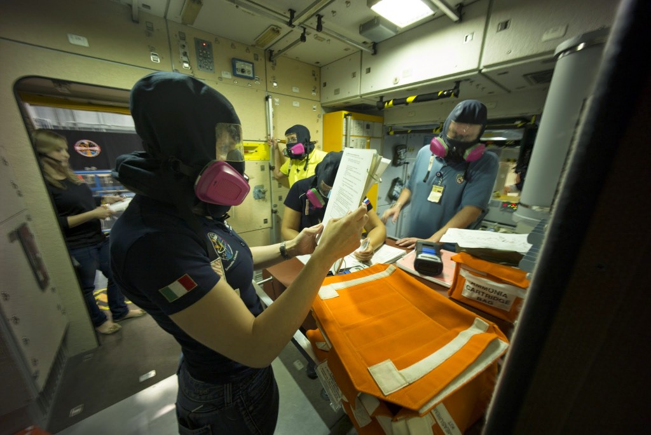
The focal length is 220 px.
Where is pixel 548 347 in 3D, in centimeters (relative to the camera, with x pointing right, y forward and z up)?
(26, 26, -15)

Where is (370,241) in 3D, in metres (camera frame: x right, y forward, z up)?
(0.36, 1.70, -0.19)

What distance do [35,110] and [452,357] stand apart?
5.48 metres

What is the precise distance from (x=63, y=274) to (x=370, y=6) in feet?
13.9

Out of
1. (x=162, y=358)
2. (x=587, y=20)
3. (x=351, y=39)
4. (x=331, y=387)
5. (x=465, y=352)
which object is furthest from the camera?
(x=351, y=39)

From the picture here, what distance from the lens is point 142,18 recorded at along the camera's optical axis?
238 centimetres

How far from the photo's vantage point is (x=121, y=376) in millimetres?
2189

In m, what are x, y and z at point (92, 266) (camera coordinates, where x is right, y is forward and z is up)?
(-2.70, 2.50, -0.56)

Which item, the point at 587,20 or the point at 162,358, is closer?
the point at 587,20

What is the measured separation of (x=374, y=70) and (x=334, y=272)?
3121 millimetres

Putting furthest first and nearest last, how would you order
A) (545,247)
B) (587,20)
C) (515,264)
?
(587,20) > (515,264) > (545,247)

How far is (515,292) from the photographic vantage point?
0.81 m

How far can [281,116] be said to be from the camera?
3695mm

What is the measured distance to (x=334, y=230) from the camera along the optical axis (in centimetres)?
82

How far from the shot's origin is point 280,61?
11.5 ft

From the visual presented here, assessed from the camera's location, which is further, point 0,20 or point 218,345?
point 0,20

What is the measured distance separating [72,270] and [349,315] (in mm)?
3139

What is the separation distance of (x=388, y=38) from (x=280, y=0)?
1451 mm

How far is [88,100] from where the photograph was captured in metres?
2.57

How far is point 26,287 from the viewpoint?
1.72m

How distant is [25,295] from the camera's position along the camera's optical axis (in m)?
1.69

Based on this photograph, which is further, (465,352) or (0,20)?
(0,20)

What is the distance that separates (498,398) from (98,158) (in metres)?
5.43
